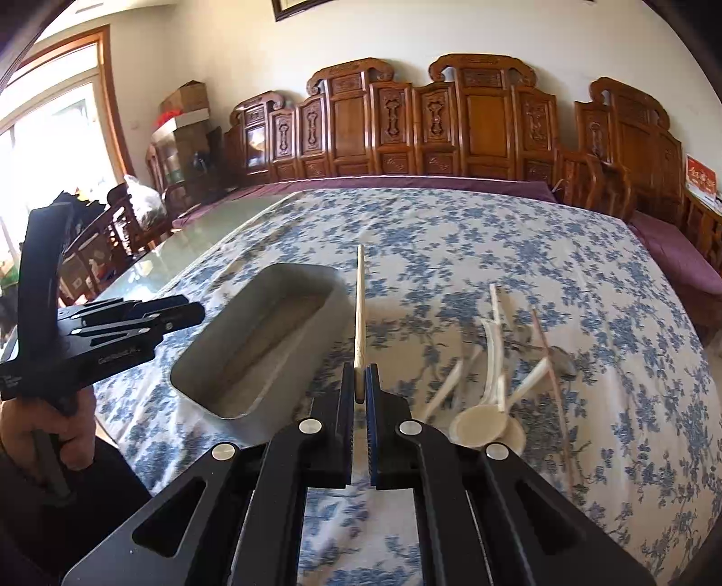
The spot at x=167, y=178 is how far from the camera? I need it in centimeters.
Approx. 147 centimeters.
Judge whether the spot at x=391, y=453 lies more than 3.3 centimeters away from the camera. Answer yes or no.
Yes.
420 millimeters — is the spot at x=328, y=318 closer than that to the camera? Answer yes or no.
Yes.
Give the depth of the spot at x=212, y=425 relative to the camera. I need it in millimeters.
Approx. 215 millimeters.
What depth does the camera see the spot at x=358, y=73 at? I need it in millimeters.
Approx. 1077 millimeters.
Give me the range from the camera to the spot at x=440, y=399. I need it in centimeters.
Approx. 22 centimeters.
